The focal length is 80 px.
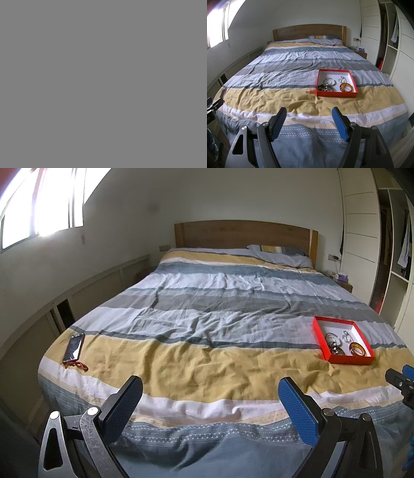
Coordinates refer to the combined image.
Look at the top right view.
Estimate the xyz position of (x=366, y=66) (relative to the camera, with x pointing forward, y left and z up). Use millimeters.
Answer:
(592, -536, 189)

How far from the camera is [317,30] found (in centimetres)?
151.6

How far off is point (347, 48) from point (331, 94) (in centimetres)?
124.3

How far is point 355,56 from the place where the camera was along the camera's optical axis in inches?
33.47

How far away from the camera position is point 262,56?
3.406 ft

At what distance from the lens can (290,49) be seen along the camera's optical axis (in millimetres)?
1171

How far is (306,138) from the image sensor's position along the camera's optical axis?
18.9 centimetres

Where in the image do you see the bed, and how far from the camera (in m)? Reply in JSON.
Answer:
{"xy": [297, 72], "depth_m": 0.555}

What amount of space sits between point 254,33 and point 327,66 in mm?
2055

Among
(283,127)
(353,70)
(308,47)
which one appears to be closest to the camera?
(283,127)

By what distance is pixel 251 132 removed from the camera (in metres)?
0.052

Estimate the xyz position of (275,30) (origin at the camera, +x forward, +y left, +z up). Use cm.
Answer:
(151.8, 87.7, 143.4)

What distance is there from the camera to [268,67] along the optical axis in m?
0.662

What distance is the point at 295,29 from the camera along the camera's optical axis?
1.532 m

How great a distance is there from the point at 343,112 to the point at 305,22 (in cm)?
201.2

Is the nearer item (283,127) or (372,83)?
(283,127)

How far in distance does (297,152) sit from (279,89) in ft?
1.126

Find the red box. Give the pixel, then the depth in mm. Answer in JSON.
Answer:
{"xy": [336, 82], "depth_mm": 447}

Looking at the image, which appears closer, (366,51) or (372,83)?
(372,83)
